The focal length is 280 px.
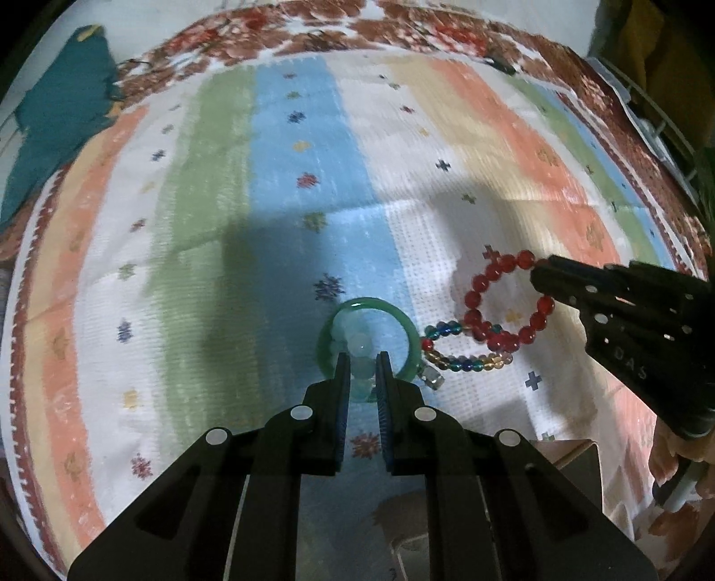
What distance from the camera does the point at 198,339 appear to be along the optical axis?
179 millimetres

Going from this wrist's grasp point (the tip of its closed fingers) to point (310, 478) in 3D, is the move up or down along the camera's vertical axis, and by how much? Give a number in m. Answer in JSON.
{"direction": "down", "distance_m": 0.089}

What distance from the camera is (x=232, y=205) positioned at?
22.5cm

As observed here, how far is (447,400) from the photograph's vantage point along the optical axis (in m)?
0.181

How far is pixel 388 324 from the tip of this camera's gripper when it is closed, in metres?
0.071

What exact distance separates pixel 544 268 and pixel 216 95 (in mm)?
471

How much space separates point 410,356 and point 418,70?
0.471m

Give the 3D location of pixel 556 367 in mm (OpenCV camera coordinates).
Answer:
(170, 63, 191)

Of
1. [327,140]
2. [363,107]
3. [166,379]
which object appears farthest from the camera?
[363,107]

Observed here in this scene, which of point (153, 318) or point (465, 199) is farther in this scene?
point (465, 199)

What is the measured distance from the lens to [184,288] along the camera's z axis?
192 millimetres

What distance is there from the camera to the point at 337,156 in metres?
0.254

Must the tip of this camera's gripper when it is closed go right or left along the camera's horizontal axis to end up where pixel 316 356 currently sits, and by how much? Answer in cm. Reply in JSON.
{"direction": "left", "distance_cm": 3.2}

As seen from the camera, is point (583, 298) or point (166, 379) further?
point (166, 379)

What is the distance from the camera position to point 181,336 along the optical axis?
17.8cm

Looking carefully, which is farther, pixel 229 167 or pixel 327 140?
pixel 327 140

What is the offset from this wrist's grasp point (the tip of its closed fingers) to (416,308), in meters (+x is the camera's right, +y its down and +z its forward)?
(0.041, -0.025, 0.072)

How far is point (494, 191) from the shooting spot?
25.1cm

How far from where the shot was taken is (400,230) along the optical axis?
0.223 meters

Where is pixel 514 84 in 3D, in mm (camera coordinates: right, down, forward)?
(332, -462, 398)

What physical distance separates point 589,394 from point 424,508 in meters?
0.185

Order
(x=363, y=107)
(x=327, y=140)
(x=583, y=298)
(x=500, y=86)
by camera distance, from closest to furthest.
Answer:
(x=583, y=298), (x=327, y=140), (x=363, y=107), (x=500, y=86)

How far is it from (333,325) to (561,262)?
0.162 metres

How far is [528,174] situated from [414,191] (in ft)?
0.554

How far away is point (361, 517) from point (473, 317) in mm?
169

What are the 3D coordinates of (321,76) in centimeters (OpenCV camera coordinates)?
(-6.3, -33.5, 32.0)

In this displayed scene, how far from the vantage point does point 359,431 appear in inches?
6.72
